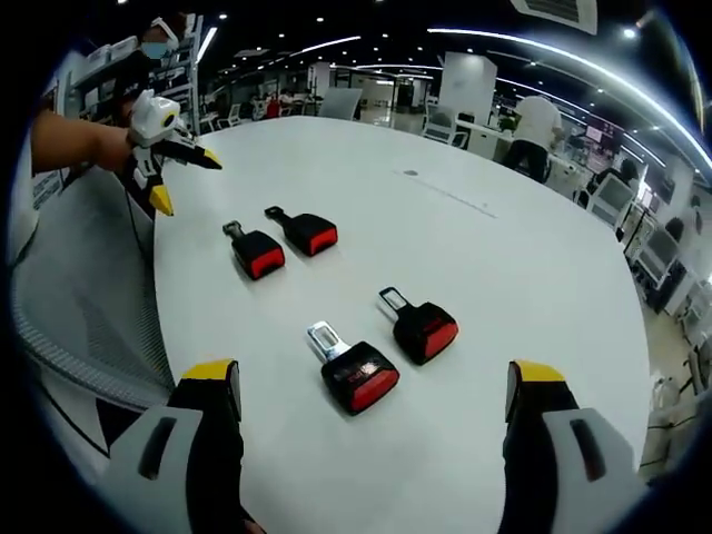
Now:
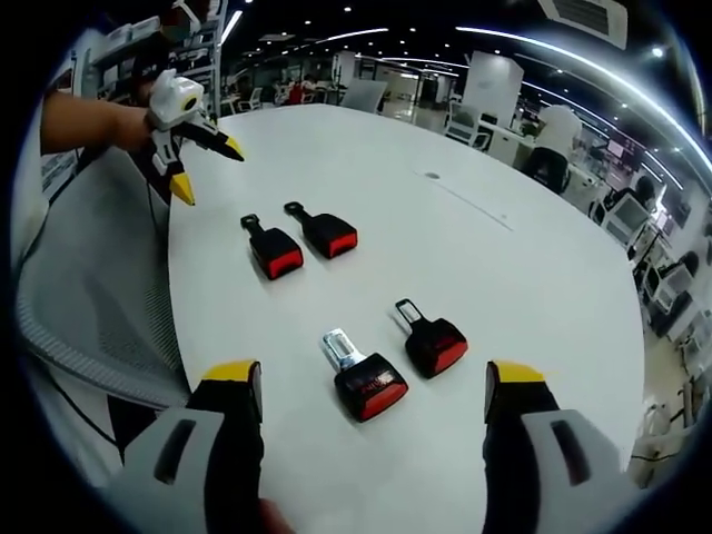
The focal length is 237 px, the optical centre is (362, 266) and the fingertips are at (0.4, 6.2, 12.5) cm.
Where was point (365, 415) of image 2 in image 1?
[356, 406]
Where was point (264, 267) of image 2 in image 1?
[246, 268]
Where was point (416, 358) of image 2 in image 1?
[405, 345]
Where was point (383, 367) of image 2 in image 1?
[370, 355]
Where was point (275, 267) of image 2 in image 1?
[257, 267]
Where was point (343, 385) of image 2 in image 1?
[330, 376]
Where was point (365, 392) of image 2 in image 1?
[352, 381]
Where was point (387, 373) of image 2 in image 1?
[375, 360]
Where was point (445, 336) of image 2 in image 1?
[433, 320]
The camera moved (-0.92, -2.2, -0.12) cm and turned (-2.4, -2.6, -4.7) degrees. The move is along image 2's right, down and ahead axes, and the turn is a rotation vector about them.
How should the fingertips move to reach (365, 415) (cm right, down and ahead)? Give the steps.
Same point in image 1: (356, 406)
Lens distortion: too large to triangulate
Depth by eye ≈ 16.5 cm
Right of the camera ≈ 0.2 cm
Down from the camera ≈ 12.1 cm
From the fingertips = (right, down, depth) - fingertips = (0.2, 12.1, 16.5) - (0.4, 6.2, 12.5) = (-0.2, 5.9, 4.0) cm
Between the fingers? no
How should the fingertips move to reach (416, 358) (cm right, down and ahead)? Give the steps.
Same point in image 1: (405, 345)
Lens distortion: too large to triangulate
Depth by eye ≈ 21.6 cm
Right of the camera ≈ 5.3 cm
Down from the camera ≈ 9.1 cm
From the fingertips = (right, down, depth) - fingertips = (5.3, 9.1, 21.6) - (0.4, 6.2, 12.5) = (4.9, 2.9, 9.1) cm
Between the fingers? no
